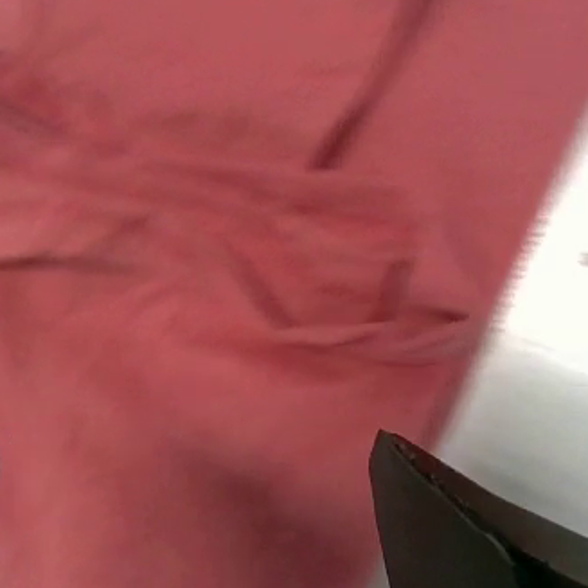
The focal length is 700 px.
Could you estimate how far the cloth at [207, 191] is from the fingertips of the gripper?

The gap from the gripper tips to the cloth at [207, 191] is around 5.1 in.

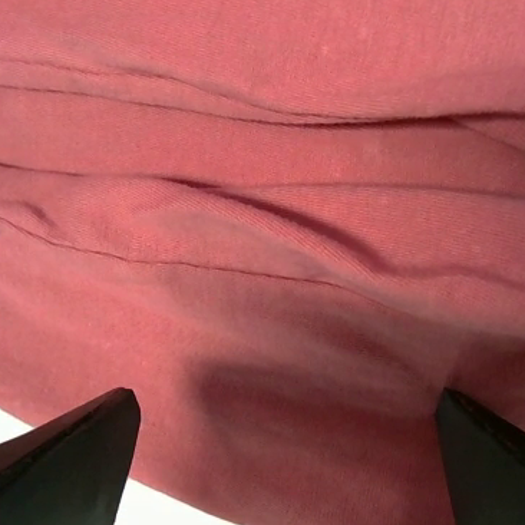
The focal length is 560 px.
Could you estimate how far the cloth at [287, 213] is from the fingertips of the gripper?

The gap from the gripper tips to the cloth at [287, 213] is around 1.9 in.

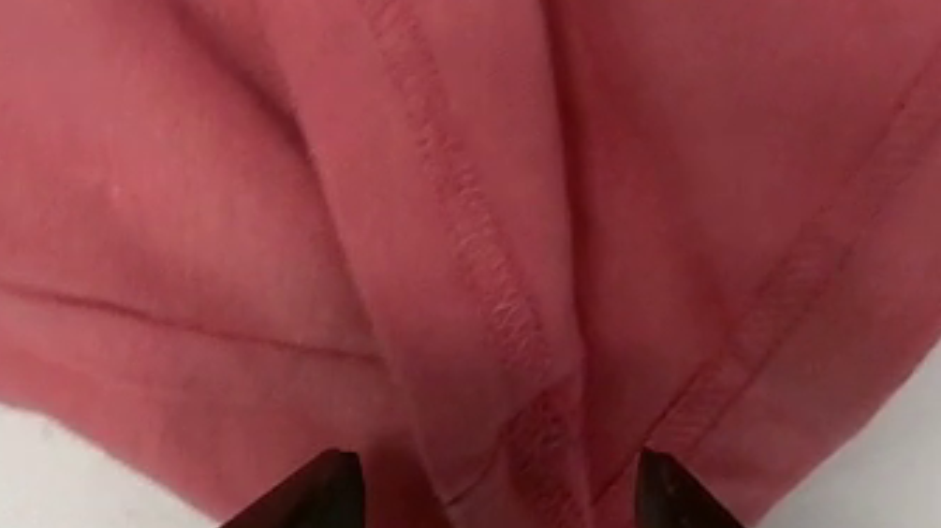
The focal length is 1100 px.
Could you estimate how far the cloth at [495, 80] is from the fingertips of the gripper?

The gap from the gripper tips to the cloth at [495, 80] is around 2.1 in.

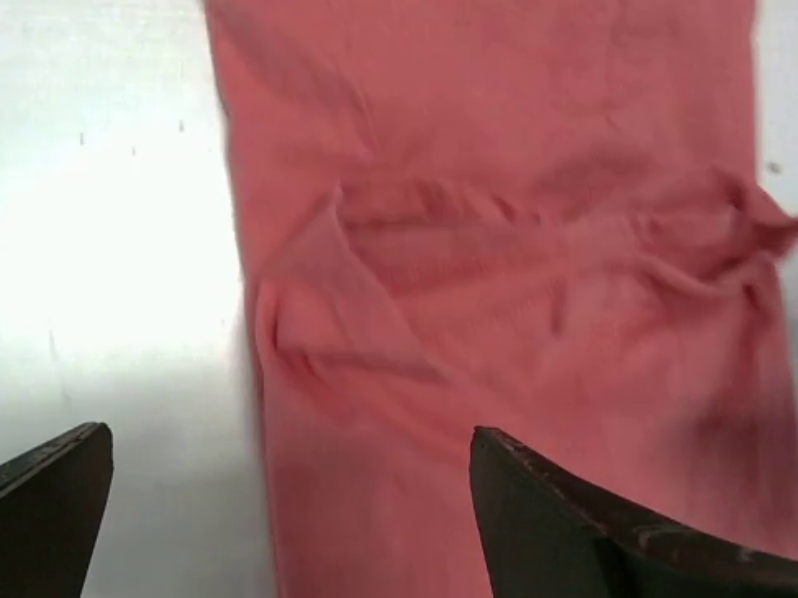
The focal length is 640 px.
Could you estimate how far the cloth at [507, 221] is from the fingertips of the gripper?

The gap from the gripper tips to the cloth at [507, 221] is around 6.5 in.

